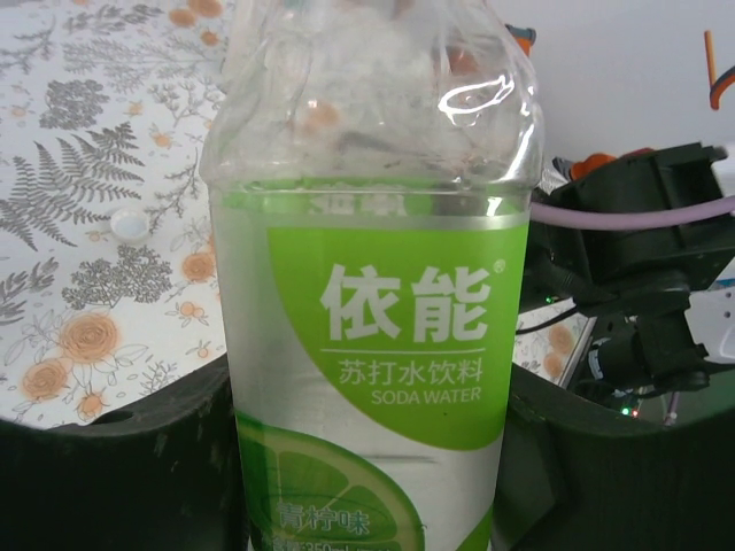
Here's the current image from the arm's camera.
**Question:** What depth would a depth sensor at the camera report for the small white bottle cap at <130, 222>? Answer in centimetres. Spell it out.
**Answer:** Forty centimetres.

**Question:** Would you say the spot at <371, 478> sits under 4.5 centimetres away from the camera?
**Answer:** Nope.

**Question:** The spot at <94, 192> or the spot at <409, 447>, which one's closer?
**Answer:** The spot at <409, 447>.

